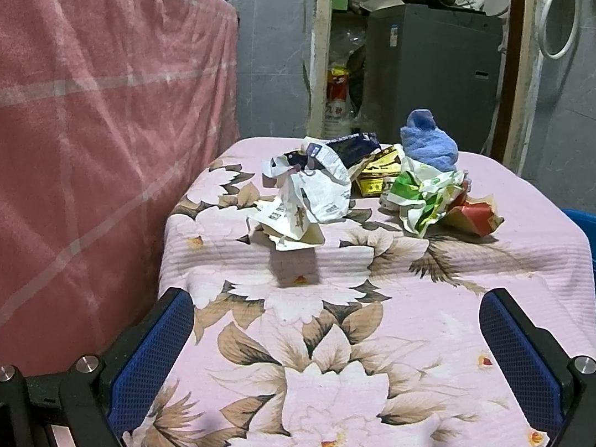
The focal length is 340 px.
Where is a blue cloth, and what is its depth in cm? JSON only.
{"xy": [428, 144], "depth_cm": 37.7}
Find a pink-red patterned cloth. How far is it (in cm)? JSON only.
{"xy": [62, 89], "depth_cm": 15.1}
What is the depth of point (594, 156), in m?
0.821
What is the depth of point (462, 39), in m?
1.253
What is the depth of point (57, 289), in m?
0.155
